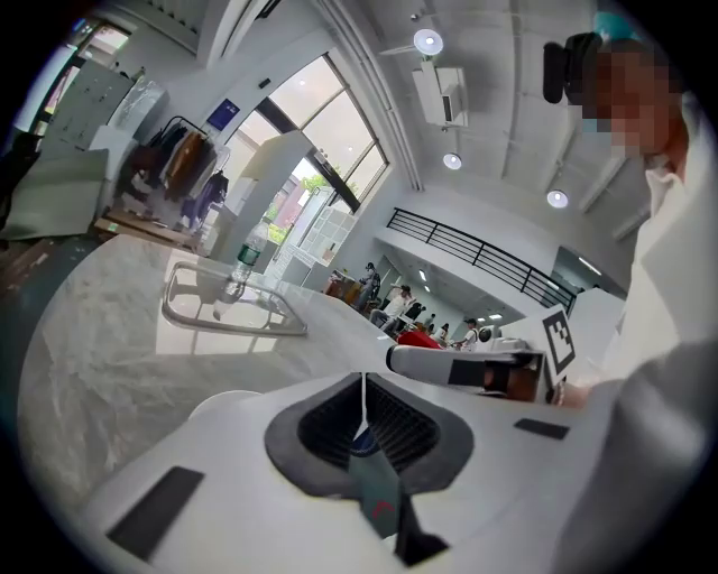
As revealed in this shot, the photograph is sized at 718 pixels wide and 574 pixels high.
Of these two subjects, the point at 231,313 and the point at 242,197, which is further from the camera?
the point at 242,197

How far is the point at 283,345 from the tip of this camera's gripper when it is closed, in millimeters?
317

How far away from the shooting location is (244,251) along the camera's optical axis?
0.46 meters

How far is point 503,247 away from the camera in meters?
3.83

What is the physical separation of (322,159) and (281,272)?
261.2 cm

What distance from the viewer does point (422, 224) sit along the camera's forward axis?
5.01 meters

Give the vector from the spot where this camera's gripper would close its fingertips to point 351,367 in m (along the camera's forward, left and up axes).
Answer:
(0.333, 0.034, -0.169)

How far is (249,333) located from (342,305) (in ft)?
2.50

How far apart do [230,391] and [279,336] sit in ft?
0.67

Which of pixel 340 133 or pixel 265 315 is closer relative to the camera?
pixel 265 315

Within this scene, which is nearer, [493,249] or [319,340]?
[319,340]

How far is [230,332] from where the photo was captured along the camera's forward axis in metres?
0.28

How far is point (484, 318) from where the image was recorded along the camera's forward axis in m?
6.17

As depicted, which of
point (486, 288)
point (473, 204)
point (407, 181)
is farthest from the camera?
point (407, 181)

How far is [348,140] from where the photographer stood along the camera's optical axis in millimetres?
3372

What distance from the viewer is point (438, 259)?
439.7 centimetres

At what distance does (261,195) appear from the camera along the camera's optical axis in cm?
142.8

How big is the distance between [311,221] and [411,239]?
2.89 metres

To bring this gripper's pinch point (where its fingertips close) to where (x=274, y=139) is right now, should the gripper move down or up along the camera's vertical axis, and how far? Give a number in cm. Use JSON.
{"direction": "up", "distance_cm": 186.6}

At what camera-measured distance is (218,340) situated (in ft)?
0.79

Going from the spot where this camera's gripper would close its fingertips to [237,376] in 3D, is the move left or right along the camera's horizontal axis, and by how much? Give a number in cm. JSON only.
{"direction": "left", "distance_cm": 19.7}

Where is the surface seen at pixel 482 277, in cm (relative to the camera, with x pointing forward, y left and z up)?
(383.0, -315.6, 26.1)

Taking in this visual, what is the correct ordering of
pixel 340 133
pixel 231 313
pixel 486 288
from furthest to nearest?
pixel 486 288
pixel 340 133
pixel 231 313

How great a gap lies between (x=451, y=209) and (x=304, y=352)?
5.88 meters

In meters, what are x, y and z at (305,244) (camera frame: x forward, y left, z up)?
(3.546, 1.217, 0.937)

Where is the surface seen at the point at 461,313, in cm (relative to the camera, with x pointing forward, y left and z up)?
(643.1, -420.1, -108.5)

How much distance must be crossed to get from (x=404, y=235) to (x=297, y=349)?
5.11 m
